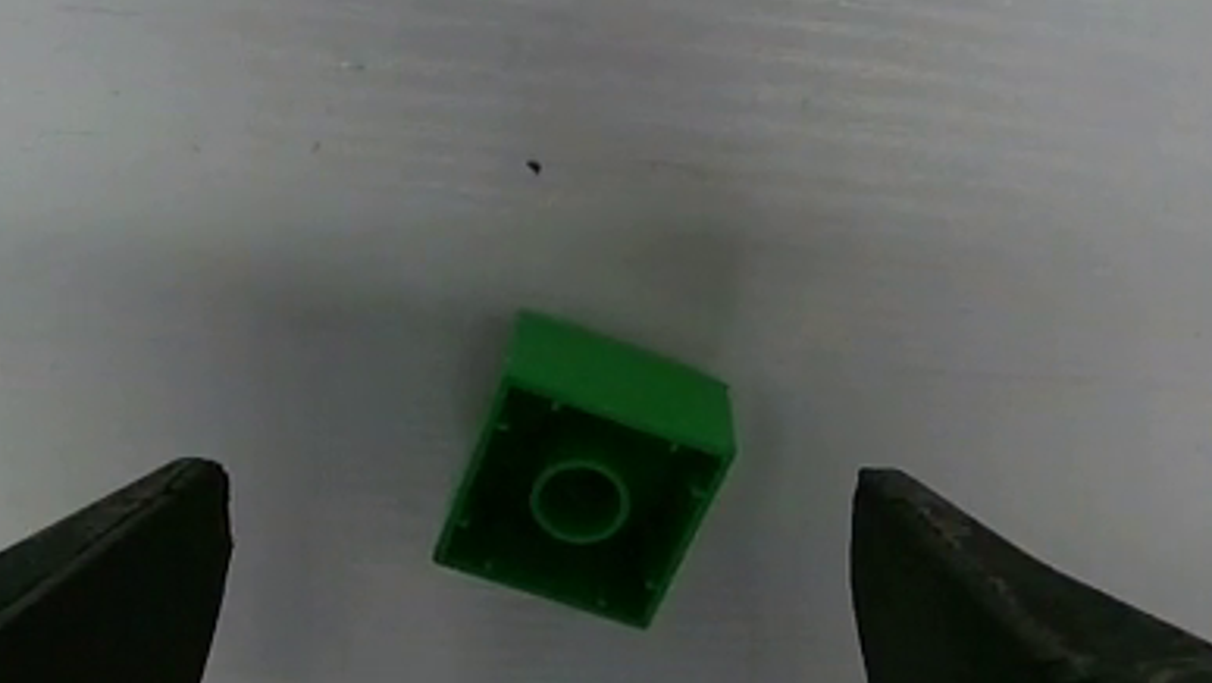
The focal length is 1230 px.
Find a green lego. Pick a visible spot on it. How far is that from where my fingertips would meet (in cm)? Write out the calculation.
Where the fingertips would meet: at (533, 489), depth ≈ 14.9 cm
Green lego: at (606, 449), depth ≈ 16.2 cm
Forward = object depth − fingertip depth = 16.2 − 14.9 = 1.3 cm
Right of the fingertips ≈ 0.9 cm
Down from the fingertips ≈ -0.4 cm
Straight-line distance = √(forward² + right² + down²) = √(1.3² + 0.9² + (-0.4)²) = 1.6 cm
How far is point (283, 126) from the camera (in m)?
0.165
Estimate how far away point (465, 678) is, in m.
0.207
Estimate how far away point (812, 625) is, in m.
0.198
